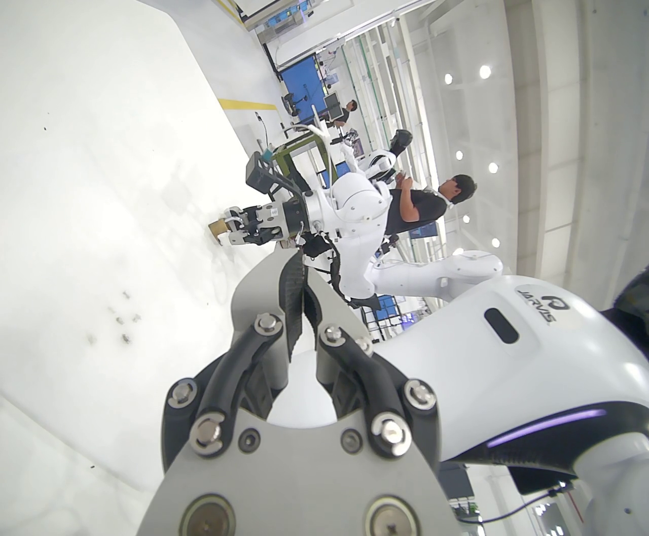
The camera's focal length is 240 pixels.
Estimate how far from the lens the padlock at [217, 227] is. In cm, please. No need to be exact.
43 centimeters
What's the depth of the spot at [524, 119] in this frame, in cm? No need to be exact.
341 centimeters
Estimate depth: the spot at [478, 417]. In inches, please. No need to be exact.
12 inches
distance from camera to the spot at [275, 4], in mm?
3736 millimeters
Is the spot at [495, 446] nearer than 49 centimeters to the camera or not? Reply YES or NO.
YES
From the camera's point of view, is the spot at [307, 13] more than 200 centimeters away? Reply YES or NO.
YES
